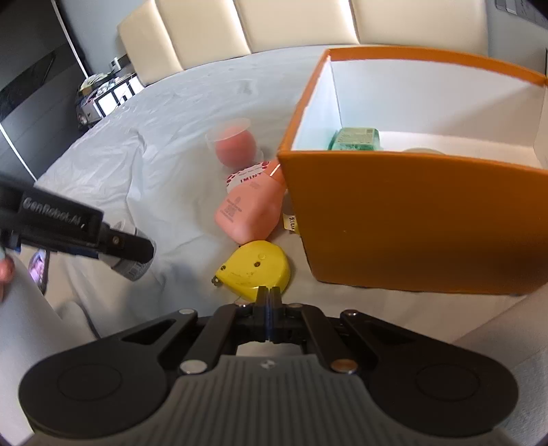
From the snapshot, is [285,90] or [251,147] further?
[285,90]

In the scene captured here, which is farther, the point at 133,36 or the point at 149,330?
the point at 133,36

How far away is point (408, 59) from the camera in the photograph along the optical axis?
0.202 metres

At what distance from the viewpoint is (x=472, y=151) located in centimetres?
22.9

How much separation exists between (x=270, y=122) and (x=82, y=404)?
1.386ft

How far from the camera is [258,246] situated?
0.694ft

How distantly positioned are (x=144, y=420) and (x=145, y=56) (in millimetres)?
1729

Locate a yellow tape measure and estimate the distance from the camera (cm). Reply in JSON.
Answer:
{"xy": [254, 271], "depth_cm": 19.7}

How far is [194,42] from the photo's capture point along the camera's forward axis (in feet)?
3.221

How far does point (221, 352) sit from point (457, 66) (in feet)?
1.072

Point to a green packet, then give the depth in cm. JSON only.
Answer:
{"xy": [356, 139], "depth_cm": 22.4}

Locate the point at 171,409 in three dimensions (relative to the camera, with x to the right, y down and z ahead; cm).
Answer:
(-1.9, 3.6, 3.9)

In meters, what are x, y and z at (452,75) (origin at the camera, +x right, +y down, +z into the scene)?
(0.204, -0.171, 0.192)

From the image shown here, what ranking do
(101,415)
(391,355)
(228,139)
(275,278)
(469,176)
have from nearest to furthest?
(101,415) < (391,355) < (469,176) < (275,278) < (228,139)

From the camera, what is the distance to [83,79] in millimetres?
1533

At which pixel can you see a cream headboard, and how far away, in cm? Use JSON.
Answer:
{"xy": [274, 24], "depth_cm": 76.9}

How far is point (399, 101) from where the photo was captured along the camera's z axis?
24.8 cm

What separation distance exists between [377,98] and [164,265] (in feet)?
1.000

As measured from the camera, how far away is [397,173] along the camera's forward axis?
0.095 meters

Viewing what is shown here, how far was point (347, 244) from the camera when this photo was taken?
0.469 feet

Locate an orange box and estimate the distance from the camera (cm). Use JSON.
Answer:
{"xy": [411, 223], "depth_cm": 11.4}
